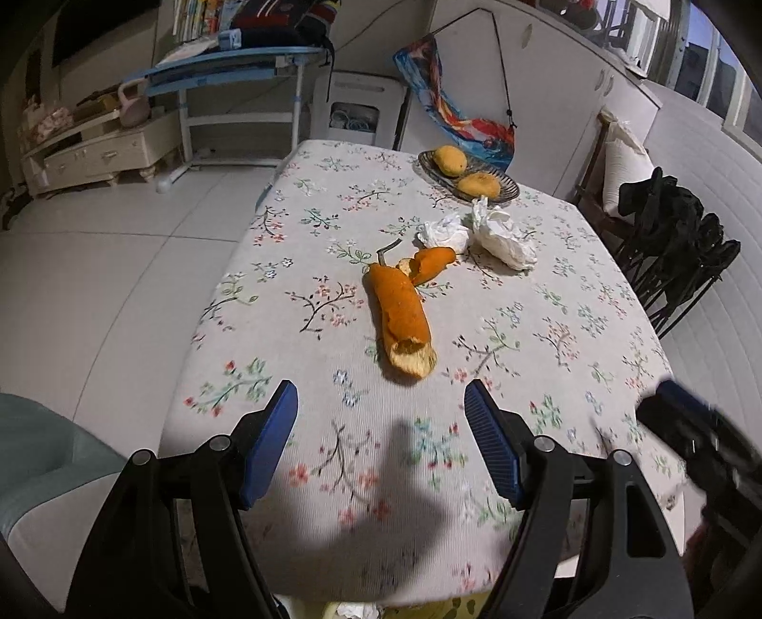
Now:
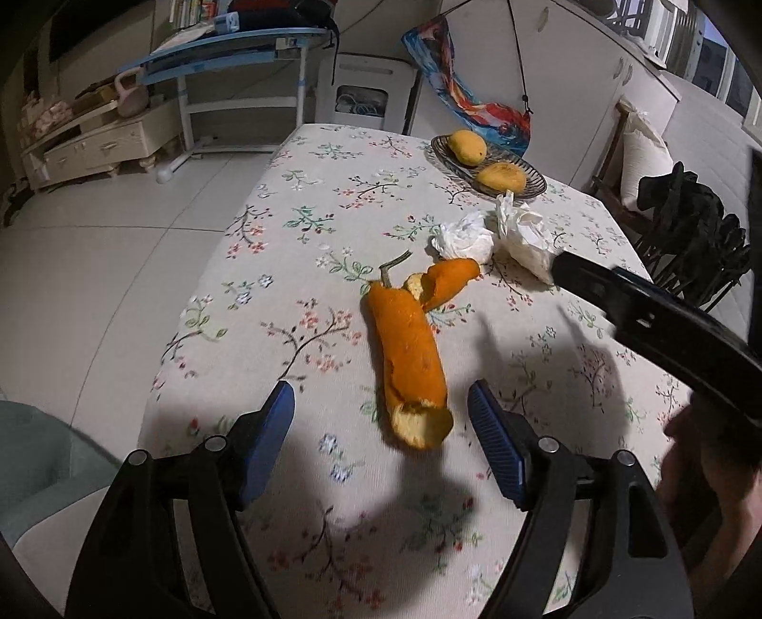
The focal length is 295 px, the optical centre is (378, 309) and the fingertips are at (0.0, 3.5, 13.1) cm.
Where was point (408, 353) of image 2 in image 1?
[401, 306]
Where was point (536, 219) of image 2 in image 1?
[505, 217]
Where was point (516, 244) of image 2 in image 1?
[486, 235]
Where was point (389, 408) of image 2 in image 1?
[387, 349]
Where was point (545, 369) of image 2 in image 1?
[513, 333]
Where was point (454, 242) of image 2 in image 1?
[435, 235]
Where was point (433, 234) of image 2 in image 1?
[418, 231]
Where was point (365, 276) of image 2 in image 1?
[366, 260]
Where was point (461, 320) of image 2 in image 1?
[442, 293]
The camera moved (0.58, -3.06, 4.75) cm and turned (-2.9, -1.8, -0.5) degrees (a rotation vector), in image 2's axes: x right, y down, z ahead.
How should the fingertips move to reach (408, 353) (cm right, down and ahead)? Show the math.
Match in image 1: (401, 306)
Lens distortion: small
Corrected for the turn = (401, 306) rotated by (2.9, 1.8, 0.5) degrees = (410, 291)
Disparity in y = 291 - 353 = -62 px
Pixels from centre = 291 - 309 = -18 px
Depth = (focal length * move down - pixels from centre * move ahead) / disparity = (295 * (-3.06) - (-18) * 4.75) / (-62) = (-902.7 - (-85.5)) / (-62) = -817.2 / (-62) = 13.2 cm
Right of the camera = (x - centre x) * depth / focal length = (408 - 378) * 13.2 / 295 = 1.3 cm
Down from the camera = (y - centre y) * depth / focal length = (353 - 309) * 13.2 / 295 = 2.0 cm
Offset = (right, down, depth) - fingertips = (1.3, 2.0, 13.2) - (0.0, 3.5, 13.1) = (1.3, -1.5, 0.1) cm
Between the fingers? maybe
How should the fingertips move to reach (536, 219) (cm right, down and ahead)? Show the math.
Match in image 1: (505, 217)
Lens distortion: large, but it mostly cancels out here
Corrected for the turn = (505, 217) rotated by (2.9, 1.8, 0.5) degrees = (519, 200)
Disparity in y = 200 - 219 = -19 px
Pixels from centre = 200 - 309 = -109 px
Depth = (focal length * move down - pixels from centre * move ahead) / disparity = (295 * (-3.06) - (-109) * 4.75) / (-19) = (-902.7 - (-517.75)) / (-19) = -384.95 / (-19) = 20.3 cm
Right of the camera ≈ 12.6 cm
Down from the camera ≈ -7.2 cm
Offset = (right, down, depth) - fingertips = (12.6, -7.2, 20.3) - (0.0, 3.5, 13.1) = (12.6, -10.7, 7.2) cm
Between the fingers? no
